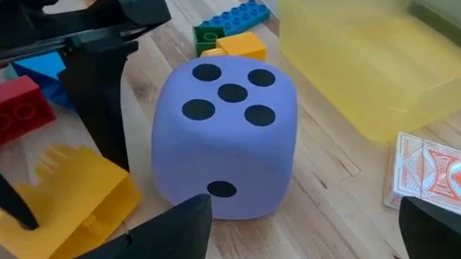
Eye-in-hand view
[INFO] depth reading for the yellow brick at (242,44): 30 cm
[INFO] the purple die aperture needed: 7 cm
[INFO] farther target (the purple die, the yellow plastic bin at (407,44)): the yellow plastic bin
